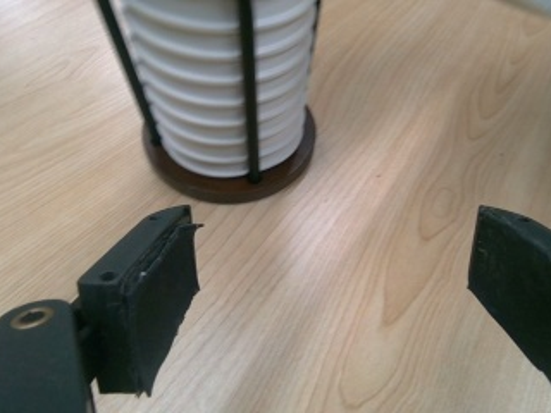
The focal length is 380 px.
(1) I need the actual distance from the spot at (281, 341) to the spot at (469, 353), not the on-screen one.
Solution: I'd say 8.9 centimeters.
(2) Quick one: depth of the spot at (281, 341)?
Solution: Roughly 17.3 centimeters.
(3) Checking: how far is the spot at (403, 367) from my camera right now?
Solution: Roughly 16.8 centimeters.
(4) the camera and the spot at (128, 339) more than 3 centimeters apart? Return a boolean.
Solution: true
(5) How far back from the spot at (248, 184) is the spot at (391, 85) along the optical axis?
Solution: I'd say 7.4 centimeters.
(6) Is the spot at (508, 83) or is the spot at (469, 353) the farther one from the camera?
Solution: The spot at (508, 83) is deeper.
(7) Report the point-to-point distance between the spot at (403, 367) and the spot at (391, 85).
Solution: 20.8 centimeters
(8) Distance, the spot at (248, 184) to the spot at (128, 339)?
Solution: Close to 14.8 centimeters.
